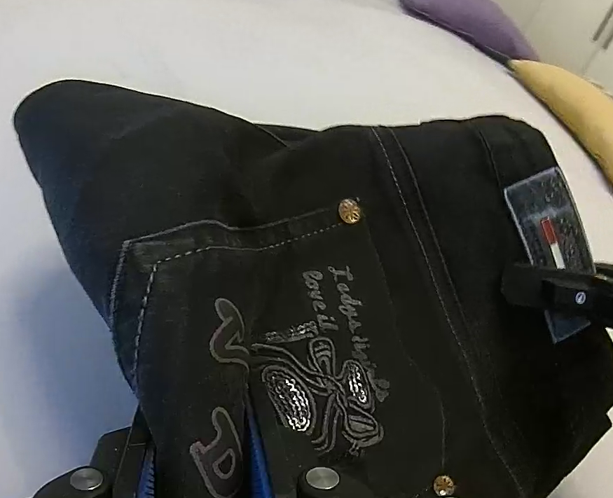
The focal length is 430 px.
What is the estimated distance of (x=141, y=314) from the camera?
9.8 cm

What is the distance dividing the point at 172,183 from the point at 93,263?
0.105 feet

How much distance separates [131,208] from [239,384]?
0.178ft

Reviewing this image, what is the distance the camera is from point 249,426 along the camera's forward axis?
98mm

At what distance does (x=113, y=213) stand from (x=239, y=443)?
6.8 centimetres

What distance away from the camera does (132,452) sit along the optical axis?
81 mm

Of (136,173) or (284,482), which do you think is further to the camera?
(136,173)

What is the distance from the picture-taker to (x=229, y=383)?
10.0 centimetres

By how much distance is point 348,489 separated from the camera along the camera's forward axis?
2.97 inches

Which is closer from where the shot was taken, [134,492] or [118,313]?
[134,492]

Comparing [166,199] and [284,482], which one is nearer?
[284,482]

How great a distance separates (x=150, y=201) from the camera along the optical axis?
0.111 meters

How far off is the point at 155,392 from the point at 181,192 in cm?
5.6

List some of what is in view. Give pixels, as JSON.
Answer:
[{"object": "yellow cushion", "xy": [587, 128]}, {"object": "purple pillow", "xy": [460, 8]}]

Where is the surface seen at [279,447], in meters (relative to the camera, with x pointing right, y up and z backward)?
(-0.005, -0.044, -0.090)

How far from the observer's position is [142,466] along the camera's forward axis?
79mm

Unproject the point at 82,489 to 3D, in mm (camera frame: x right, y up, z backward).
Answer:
(-40, -45, -64)

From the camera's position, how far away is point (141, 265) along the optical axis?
0.102 m
